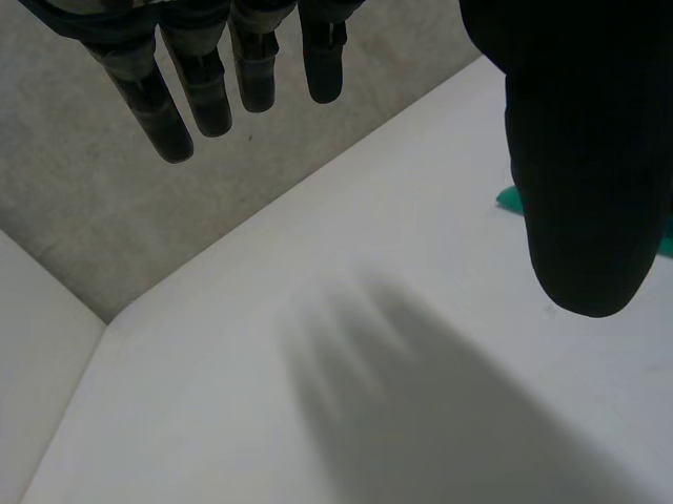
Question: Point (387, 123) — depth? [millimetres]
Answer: 668 mm.

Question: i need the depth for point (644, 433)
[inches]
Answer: 5.6 in.

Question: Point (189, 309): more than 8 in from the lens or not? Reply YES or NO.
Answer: YES.

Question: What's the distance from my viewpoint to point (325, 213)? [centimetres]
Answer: 48.9 cm.

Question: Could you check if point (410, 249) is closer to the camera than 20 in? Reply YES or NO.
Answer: YES.

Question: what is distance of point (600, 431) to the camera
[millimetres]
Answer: 150 mm.

